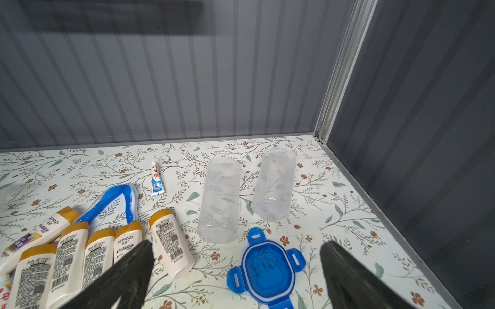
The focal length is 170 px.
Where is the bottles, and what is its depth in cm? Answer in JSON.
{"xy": [171, 243], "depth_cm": 29.4}
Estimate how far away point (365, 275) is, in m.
0.065
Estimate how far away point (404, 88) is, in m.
0.362
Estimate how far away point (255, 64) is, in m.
0.483
